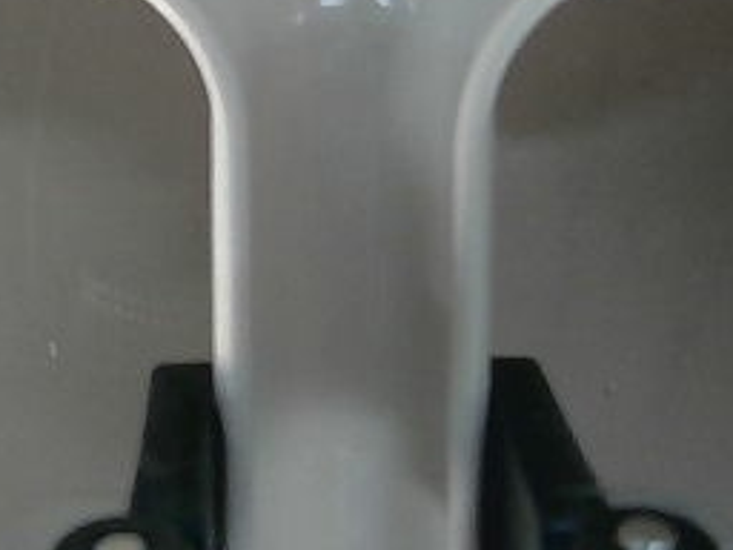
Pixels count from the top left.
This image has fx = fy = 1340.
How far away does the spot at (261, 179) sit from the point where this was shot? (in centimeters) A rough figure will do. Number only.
15
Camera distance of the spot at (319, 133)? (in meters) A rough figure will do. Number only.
0.15
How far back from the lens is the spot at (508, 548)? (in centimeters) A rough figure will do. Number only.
14
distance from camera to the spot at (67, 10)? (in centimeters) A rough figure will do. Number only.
21
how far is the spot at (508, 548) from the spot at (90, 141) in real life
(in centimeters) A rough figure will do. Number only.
11
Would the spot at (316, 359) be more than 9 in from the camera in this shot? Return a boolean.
False
